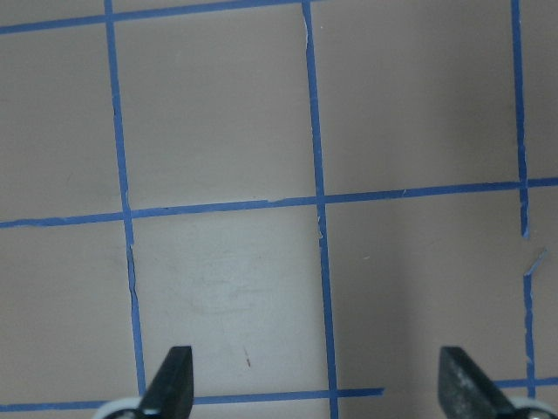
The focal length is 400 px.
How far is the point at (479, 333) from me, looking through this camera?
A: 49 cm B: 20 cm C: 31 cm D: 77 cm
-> A: 49 cm
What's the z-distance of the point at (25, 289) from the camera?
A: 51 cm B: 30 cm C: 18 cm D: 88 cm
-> A: 51 cm
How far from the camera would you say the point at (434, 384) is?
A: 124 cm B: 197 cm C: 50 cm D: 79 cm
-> C: 50 cm
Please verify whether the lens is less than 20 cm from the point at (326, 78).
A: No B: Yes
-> A: No
